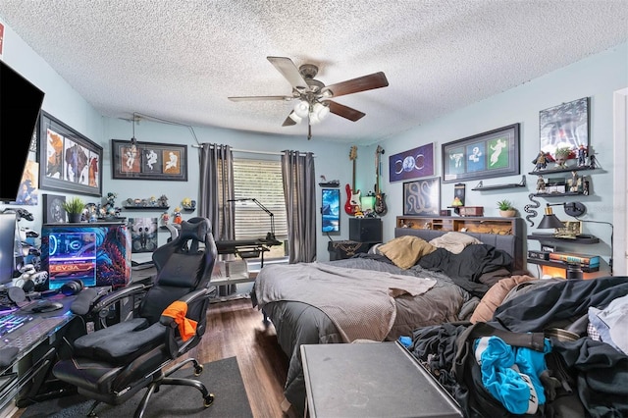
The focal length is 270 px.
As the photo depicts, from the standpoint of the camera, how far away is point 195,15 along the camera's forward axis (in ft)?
5.57

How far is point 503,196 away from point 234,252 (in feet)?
10.7

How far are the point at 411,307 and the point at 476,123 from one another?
7.74ft

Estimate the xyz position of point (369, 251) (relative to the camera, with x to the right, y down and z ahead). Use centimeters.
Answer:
(88, 68, 423)

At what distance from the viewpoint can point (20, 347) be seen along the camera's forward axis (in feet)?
3.71

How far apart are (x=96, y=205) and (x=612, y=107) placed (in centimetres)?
519

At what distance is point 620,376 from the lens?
3.06 ft

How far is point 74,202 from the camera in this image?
7.79 feet

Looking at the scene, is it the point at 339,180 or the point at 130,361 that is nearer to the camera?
the point at 130,361

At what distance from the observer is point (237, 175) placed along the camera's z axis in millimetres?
4250

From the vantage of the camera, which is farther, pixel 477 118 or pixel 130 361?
pixel 477 118

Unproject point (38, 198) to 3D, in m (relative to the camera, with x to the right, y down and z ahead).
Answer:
(-2.21, -0.08, 2.13)

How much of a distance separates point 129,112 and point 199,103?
104 centimetres

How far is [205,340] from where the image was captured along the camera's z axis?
273 cm

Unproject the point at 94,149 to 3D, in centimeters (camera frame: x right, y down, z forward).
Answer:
(-266, -72, 322)

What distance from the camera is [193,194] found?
3.96m

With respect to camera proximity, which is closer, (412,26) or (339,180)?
(412,26)

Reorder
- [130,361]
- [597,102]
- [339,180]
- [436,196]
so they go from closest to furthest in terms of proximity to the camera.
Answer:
[130,361], [597,102], [436,196], [339,180]

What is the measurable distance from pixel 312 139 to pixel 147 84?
2.61m

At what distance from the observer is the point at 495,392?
0.96m

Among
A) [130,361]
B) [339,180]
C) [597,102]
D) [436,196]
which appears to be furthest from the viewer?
[339,180]

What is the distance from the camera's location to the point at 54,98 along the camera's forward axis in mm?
2352

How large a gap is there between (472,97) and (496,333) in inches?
108
